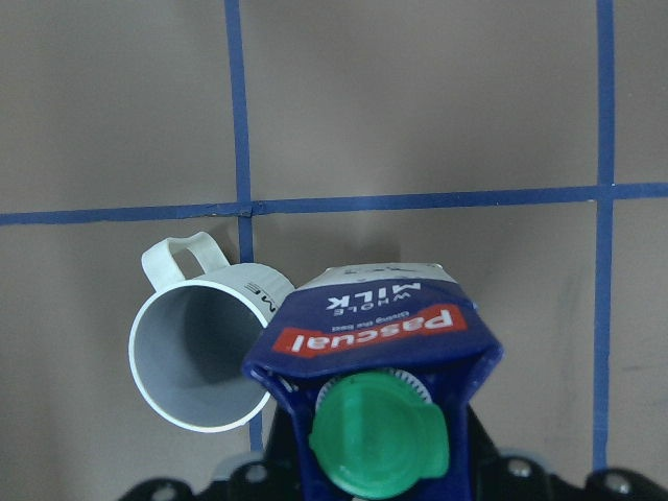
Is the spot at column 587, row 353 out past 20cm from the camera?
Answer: yes
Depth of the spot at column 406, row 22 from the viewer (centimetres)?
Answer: Somewhere near 31.5cm.
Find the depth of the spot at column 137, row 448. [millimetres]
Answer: 375mm or so.
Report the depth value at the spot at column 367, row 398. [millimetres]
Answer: 118mm, roughly.
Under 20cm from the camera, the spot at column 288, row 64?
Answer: no
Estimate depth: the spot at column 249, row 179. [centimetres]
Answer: It's about 34.0cm away.
